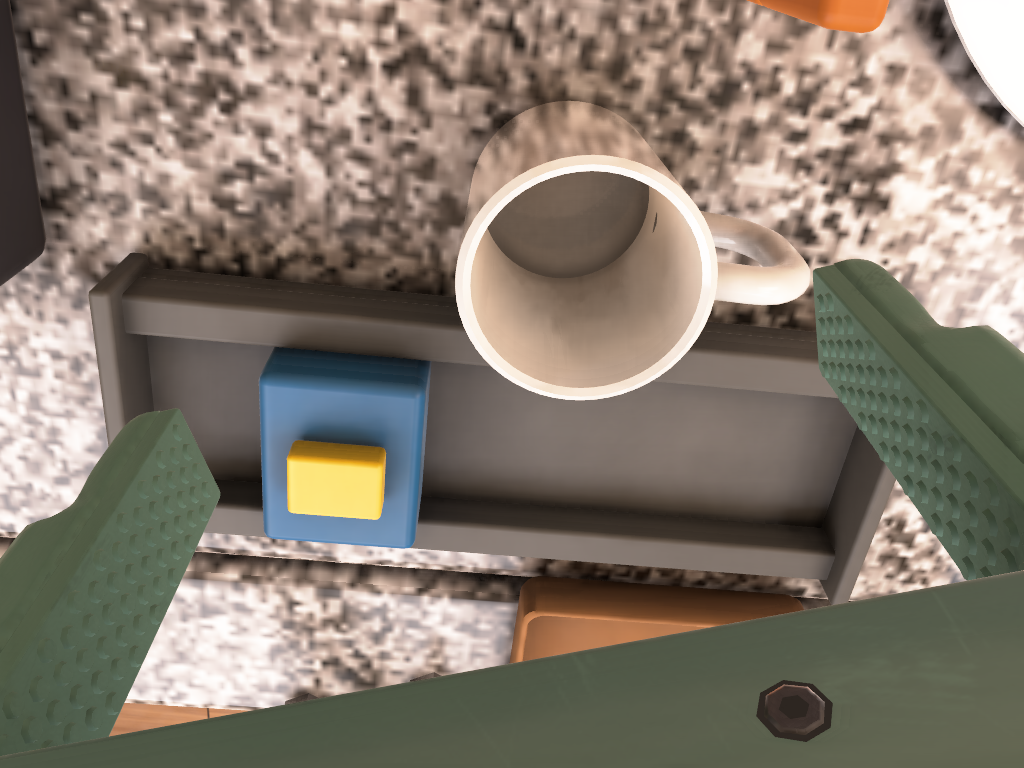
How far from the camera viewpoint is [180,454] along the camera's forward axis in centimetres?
14.8

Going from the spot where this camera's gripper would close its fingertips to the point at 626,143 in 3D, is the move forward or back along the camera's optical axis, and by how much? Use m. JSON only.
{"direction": "forward", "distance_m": 0.083}

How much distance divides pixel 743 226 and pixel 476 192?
0.093 metres

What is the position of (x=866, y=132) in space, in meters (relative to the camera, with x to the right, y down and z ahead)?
(0.122, -0.086, 0.296)

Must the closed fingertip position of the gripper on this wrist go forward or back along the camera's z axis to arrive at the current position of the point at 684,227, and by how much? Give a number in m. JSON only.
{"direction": "forward", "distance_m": 0.089}

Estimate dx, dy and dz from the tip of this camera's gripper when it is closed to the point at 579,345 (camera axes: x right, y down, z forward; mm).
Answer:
(23, -13, 115)

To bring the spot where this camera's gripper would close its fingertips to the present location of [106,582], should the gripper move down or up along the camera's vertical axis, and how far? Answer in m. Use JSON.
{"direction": "down", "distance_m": 0.027}

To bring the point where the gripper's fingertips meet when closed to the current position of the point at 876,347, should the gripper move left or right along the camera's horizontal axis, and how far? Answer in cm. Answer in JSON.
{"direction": "right", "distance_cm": 5.3}

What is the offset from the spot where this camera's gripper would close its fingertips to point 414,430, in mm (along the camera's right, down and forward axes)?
(-31, 15, 142)

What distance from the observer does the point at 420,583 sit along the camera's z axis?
39.4cm

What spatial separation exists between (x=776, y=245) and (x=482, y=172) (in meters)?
0.093

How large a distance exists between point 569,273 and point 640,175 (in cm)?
9.9

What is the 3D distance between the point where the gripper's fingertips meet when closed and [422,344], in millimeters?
152

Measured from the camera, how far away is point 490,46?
28.1 centimetres

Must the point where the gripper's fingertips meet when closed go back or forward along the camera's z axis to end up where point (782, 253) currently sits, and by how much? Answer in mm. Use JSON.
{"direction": "forward", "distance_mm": 108}

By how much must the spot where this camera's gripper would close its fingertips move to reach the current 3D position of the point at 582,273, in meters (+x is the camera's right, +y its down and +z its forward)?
(0.028, -0.041, 0.160)

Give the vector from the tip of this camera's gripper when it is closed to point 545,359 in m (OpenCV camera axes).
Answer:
(0.012, -0.008, 0.104)

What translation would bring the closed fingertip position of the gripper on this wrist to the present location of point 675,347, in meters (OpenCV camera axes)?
(0.048, -0.011, 0.087)

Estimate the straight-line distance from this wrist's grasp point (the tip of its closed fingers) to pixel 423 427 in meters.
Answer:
0.149

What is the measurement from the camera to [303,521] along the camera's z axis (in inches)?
12.30
